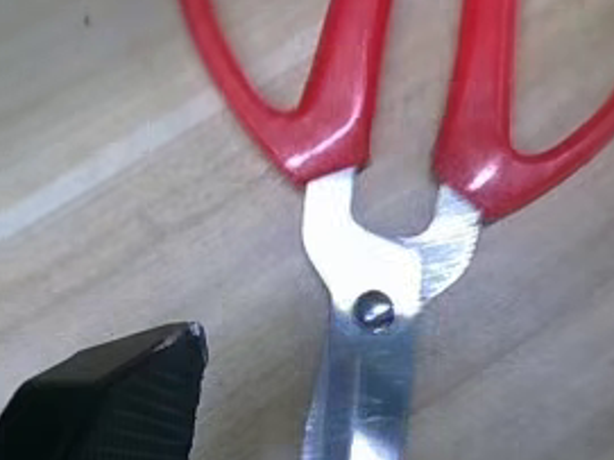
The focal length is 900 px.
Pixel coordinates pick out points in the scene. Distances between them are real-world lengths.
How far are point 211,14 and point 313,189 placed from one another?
0.108ft

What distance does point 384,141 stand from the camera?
148 millimetres

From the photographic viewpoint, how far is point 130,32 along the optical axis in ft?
0.504

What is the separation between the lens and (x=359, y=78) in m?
0.143

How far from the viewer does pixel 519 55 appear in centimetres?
14.9

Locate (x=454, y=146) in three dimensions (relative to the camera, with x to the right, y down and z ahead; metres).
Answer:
(0.023, -0.013, 0.141)

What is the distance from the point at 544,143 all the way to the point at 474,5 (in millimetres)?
25

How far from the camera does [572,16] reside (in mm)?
150

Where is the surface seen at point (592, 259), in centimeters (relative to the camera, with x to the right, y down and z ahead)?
(4.6, 0.5, 14.1)

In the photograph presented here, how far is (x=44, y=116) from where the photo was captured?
15.1 centimetres

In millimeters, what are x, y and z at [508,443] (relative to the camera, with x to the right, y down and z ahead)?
(31, 33, 136)

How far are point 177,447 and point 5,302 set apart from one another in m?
0.059

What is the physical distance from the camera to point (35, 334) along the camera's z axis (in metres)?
0.144

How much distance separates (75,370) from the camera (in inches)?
3.33

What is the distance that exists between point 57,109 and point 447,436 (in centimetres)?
8.1

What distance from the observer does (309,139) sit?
141 mm

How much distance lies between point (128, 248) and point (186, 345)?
1.89 inches

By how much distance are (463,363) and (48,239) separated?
6.8 centimetres
